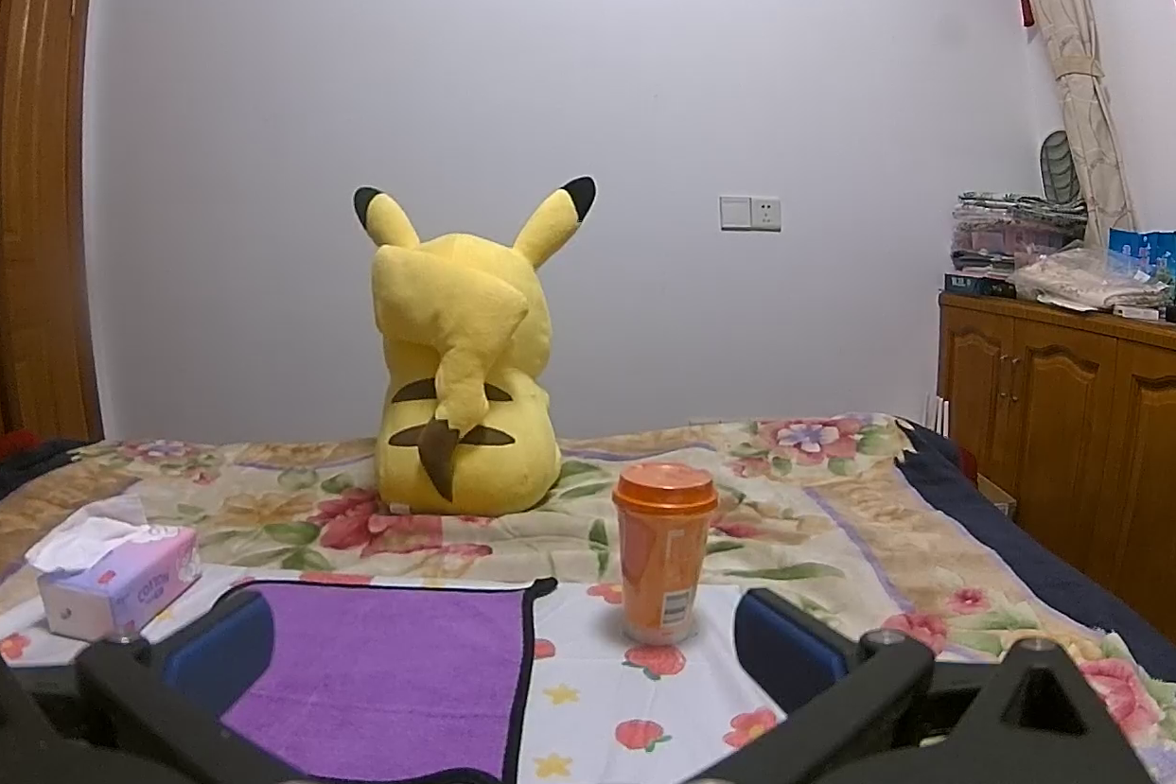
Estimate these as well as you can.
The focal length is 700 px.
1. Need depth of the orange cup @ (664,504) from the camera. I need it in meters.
around 0.500 m
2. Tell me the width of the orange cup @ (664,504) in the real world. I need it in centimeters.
around 6.5 cm
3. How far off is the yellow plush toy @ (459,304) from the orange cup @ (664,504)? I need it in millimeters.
around 404 mm
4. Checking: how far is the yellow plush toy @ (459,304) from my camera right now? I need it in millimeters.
around 806 mm
